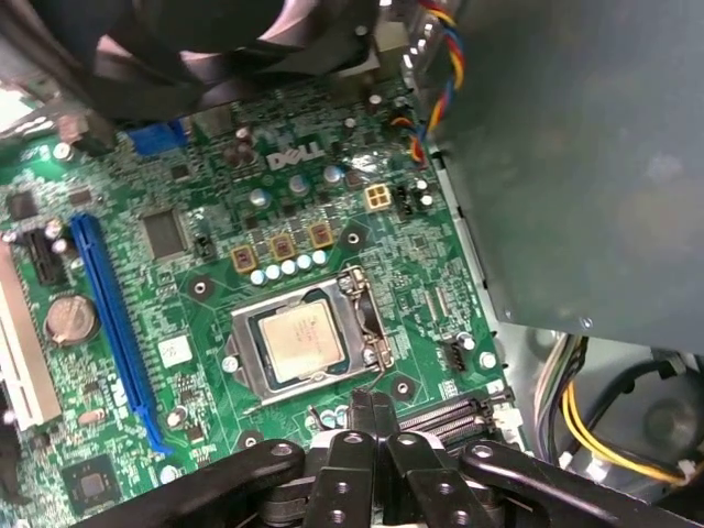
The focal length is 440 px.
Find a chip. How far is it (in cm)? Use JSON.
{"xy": [162, 224], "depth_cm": 20.1}
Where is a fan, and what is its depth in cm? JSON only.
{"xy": [143, 61], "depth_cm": 13.6}
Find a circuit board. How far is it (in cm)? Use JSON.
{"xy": [245, 222], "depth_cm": 20.6}
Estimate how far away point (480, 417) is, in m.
0.204
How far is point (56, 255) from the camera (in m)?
0.194
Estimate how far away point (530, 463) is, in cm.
9.9
